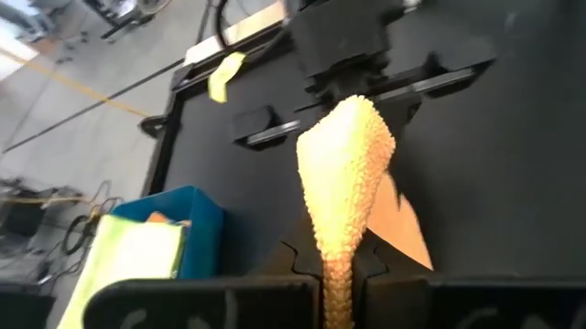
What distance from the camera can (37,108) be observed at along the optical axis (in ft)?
13.691

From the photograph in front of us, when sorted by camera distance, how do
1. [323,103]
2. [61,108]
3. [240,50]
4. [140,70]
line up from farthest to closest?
1. [61,108]
2. [140,70]
3. [240,50]
4. [323,103]

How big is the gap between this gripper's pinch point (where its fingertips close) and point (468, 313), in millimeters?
74

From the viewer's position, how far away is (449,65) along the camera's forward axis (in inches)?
7.38

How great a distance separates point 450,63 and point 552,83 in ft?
0.693

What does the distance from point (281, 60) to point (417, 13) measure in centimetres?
23.7

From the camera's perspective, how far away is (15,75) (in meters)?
5.268

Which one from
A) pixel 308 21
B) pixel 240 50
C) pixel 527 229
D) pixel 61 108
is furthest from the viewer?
pixel 61 108

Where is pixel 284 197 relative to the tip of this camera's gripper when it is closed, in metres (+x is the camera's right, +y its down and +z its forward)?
(-0.025, 0.023, 0.300)

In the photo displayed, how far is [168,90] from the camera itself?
8.752 ft

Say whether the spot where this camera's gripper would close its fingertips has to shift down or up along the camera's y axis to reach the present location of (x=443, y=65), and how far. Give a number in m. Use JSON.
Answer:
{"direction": "up", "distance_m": 0.085}

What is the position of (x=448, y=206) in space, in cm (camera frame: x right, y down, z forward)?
(15.9, 4.0, 30.5)

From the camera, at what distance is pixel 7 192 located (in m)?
2.379

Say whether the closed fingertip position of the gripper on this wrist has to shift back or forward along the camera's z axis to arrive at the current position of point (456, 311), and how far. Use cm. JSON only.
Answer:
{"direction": "back", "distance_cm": 7.3}

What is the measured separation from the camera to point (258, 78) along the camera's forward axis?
0.561 m

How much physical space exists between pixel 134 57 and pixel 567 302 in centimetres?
408.2

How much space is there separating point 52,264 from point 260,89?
2.642 m

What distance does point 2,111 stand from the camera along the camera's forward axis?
4.751m

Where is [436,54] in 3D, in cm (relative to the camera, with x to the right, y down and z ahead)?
(9.3, -7.5, 19.4)

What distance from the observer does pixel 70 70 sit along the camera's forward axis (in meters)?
4.299

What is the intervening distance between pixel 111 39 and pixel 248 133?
4.982m

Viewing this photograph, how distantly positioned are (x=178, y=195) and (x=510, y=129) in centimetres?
42.4

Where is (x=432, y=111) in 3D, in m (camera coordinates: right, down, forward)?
(0.168, -0.068, 0.361)

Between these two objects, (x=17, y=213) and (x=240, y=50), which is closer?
(x=240, y=50)

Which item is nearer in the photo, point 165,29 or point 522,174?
point 522,174

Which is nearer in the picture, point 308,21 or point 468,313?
point 468,313

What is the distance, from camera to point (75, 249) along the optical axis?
2.200 metres
